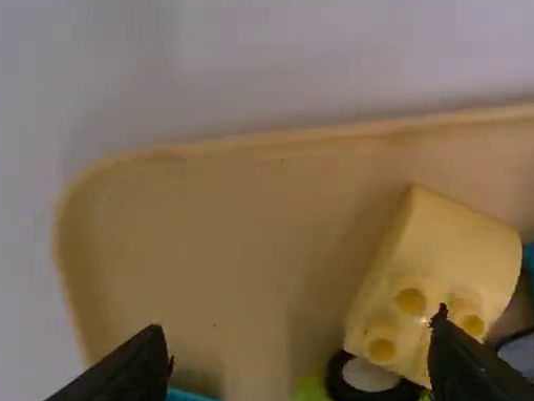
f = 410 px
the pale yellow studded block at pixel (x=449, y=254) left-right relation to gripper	Right.
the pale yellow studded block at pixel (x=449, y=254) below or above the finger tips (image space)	Above.
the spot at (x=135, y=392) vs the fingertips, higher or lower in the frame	Lower.
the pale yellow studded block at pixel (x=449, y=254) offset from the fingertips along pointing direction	0.024m.
